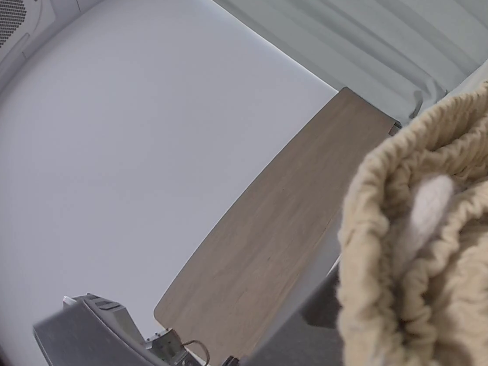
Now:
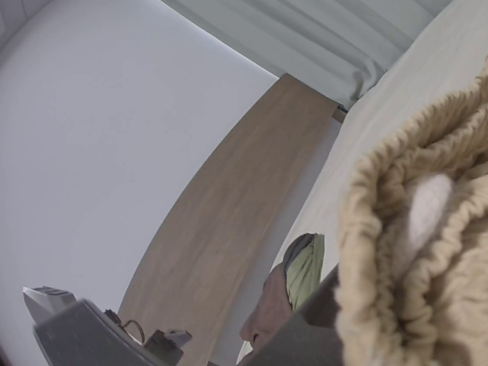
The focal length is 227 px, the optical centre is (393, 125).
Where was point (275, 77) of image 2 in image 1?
[335, 90]
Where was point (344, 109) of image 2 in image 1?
[400, 126]
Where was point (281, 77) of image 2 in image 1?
[341, 91]
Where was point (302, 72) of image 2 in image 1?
[362, 87]
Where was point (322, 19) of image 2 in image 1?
[387, 37]
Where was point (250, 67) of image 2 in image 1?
[311, 79]
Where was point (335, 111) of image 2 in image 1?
[391, 127]
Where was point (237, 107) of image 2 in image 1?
[297, 118]
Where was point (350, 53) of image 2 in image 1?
[412, 73]
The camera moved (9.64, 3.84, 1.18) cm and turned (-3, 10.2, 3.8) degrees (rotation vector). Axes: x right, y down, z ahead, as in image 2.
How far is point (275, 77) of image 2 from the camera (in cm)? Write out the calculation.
In image 1: (335, 90)
Lens distortion: too large to triangulate
Depth ≈ 129.3 cm
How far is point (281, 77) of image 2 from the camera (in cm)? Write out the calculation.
In image 1: (341, 91)
Lens distortion: too large to triangulate
Depth ≈ 125.2 cm
